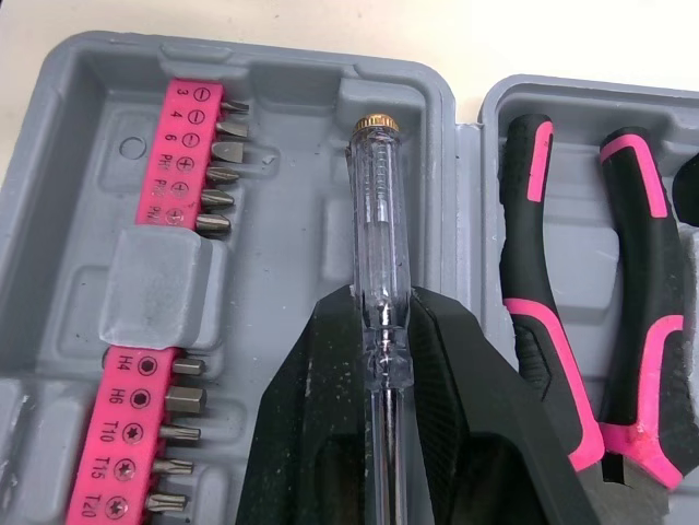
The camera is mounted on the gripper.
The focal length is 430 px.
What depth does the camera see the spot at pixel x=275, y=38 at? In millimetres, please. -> 151 mm.
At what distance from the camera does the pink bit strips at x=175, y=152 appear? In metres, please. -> 0.117 m.
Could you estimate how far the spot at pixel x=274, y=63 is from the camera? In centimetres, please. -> 12.2 cm.
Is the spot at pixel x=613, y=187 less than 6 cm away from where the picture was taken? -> No.
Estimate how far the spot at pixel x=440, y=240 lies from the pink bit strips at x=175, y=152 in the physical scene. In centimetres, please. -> 7.6 cm.
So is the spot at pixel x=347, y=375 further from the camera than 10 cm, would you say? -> No.
